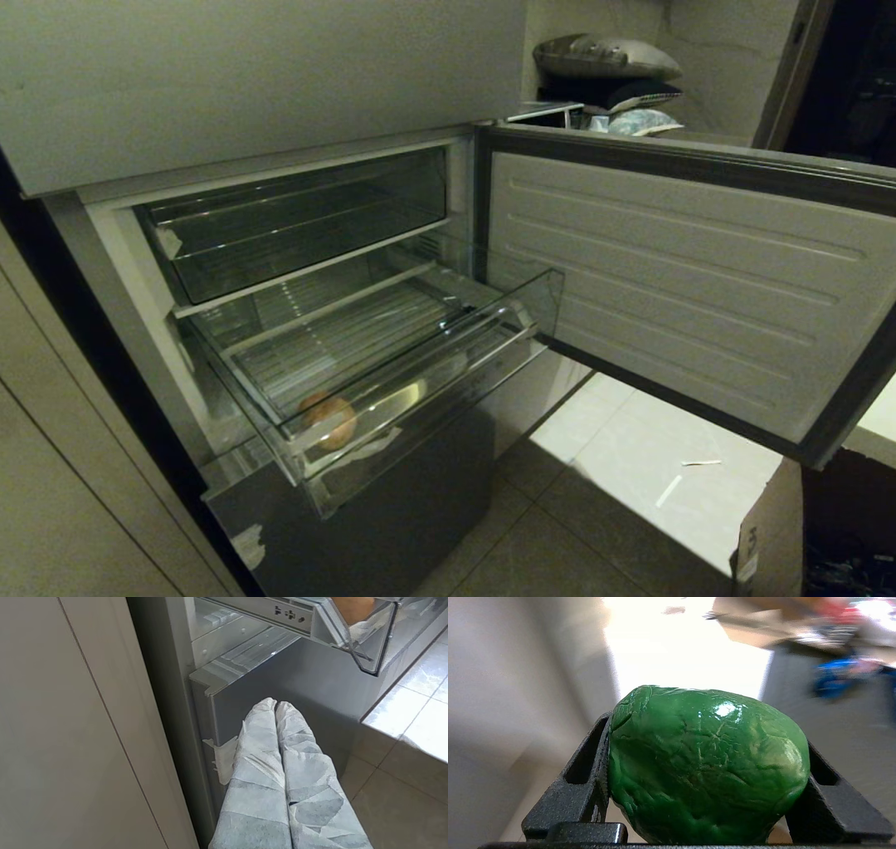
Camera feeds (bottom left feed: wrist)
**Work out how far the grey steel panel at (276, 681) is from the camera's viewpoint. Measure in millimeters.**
530

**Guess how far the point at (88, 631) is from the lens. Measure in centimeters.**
35.6

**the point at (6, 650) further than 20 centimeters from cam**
Yep

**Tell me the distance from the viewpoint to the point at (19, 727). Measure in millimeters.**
351

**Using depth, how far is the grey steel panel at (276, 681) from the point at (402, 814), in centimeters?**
99.8

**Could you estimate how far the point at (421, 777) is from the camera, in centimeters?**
124.9

